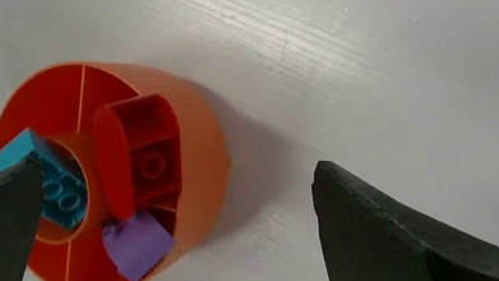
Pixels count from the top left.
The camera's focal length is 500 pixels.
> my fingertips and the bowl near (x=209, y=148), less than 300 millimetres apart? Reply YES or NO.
YES.
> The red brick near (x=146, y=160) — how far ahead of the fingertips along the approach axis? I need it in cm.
Around 6.2 centimetres.
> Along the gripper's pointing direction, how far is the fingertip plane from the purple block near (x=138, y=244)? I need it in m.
Around 0.035 metres.
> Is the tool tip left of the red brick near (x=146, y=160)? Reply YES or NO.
NO.
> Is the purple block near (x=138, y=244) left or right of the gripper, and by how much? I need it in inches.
1.0 inches to the left.
